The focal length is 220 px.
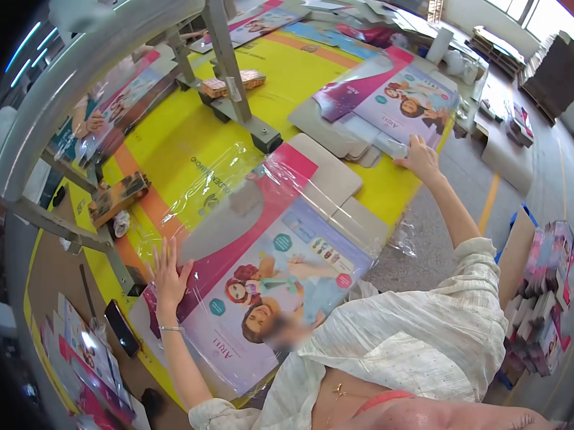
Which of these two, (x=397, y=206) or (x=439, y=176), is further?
(x=397, y=206)

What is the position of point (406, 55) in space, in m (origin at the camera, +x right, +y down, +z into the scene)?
(0.447, -0.638, 0.609)

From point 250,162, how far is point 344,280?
0.367 metres

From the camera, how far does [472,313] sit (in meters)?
0.165

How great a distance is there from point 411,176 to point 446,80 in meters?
0.495

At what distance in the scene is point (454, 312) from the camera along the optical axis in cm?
18.6

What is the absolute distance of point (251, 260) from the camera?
423 millimetres

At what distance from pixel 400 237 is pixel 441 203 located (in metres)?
0.905

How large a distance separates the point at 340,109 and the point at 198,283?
0.553 m

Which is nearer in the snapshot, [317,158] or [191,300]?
[191,300]

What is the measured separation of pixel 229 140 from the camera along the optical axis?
23.45 inches

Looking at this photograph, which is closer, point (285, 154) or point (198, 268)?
point (198, 268)

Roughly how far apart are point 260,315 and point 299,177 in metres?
0.291

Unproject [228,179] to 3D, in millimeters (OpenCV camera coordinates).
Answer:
(-150, -88, 545)

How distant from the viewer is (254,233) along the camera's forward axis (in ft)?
1.438

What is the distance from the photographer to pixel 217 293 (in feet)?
1.350

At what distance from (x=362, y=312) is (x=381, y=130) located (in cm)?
44.8

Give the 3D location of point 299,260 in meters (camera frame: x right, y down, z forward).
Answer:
(0.023, 0.087, 0.418)

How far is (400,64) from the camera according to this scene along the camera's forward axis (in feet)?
1.915

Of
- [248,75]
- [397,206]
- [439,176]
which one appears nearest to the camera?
[439,176]

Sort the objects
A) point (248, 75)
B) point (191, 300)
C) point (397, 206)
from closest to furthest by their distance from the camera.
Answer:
point (191, 300) → point (397, 206) → point (248, 75)

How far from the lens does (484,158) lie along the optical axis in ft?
3.978

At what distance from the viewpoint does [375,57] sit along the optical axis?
0.609 metres
